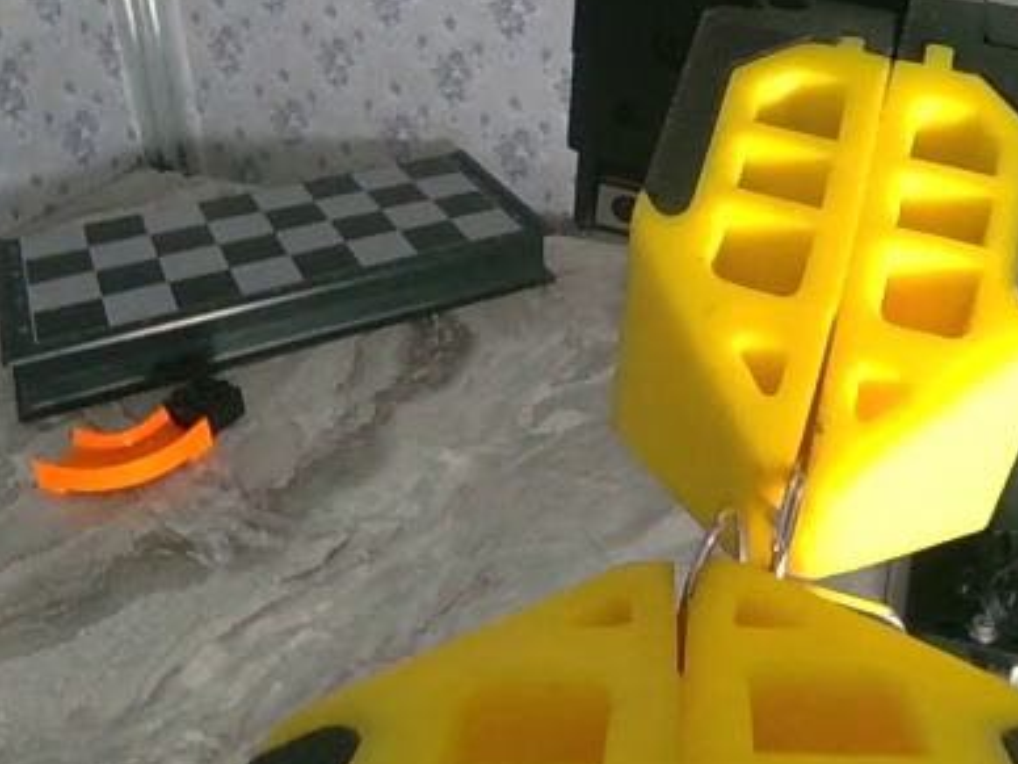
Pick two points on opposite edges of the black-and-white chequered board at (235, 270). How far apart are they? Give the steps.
Physical size ≈ 35.0 cm
Edges: (1, 315), (532, 215)
Apparent size = √((532 − 1)² + (315 − 215)²) = 540 px
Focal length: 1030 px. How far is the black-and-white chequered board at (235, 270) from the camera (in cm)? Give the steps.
Distance = focal length × physical size / apparent size = 1030 × 35.0 / 540 = 66.8 cm
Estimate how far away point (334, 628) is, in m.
0.476
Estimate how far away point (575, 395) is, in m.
0.647
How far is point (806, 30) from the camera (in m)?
0.136
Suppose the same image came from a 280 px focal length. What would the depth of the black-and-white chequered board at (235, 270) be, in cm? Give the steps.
Distance = focal length × physical size / apparent size = 280 × 35.0 / 540 = 18.1 cm
